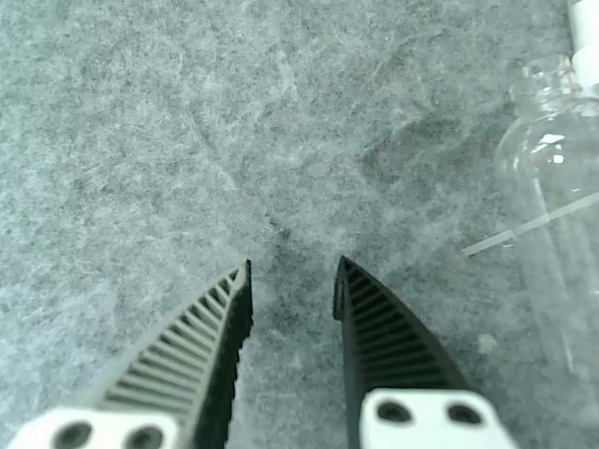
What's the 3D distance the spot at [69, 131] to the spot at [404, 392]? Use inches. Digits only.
6
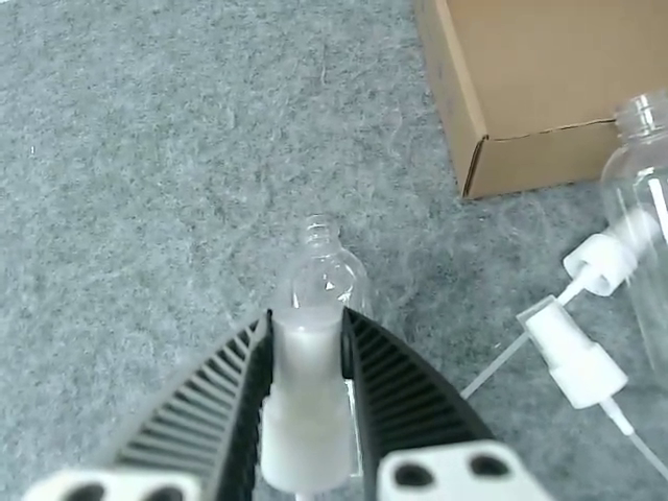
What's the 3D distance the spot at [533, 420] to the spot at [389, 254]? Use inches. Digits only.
4
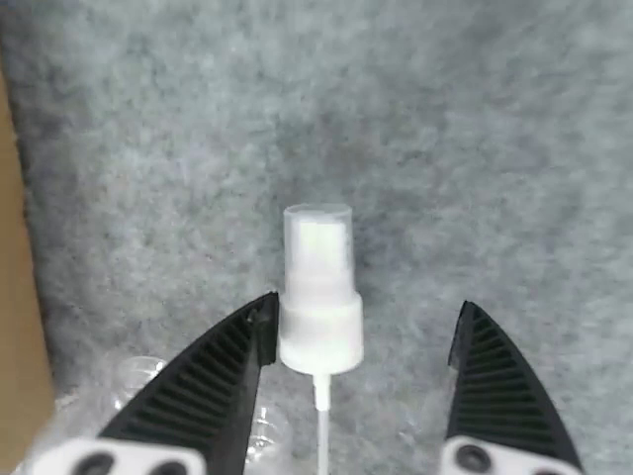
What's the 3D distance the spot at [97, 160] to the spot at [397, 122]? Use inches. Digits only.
4
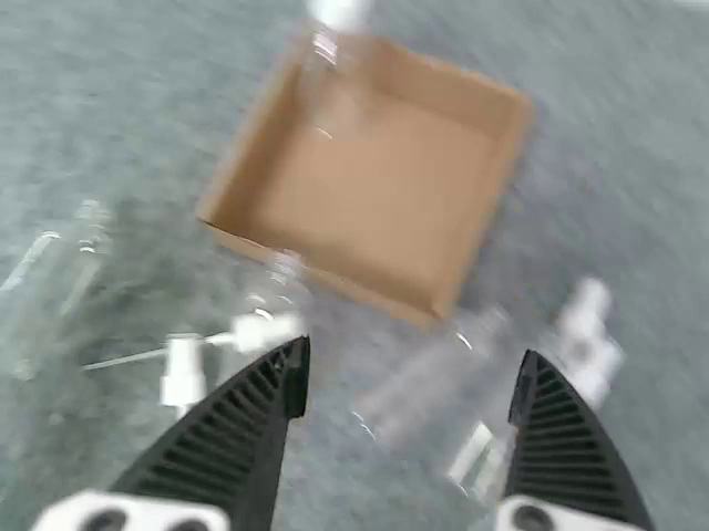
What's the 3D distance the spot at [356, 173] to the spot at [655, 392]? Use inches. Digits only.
10
